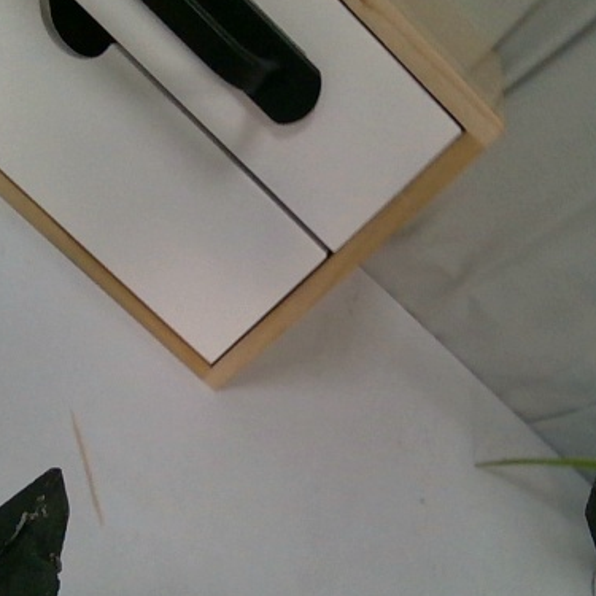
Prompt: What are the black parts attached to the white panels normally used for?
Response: Pulling the drawers open

Prompt: Is the target, the drawer at pixel (375, 145), left or right of where the fingers are?
Response: Right

Prompt: For this image, determine the depth of the drawer at pixel (375, 145).
Response: Approx. 27.0 cm

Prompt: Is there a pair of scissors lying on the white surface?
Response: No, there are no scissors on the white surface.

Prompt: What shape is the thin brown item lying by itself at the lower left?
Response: Long, thin and nearly straight

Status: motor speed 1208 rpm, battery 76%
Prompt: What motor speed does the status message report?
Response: The motor speed is 1208 rpm.

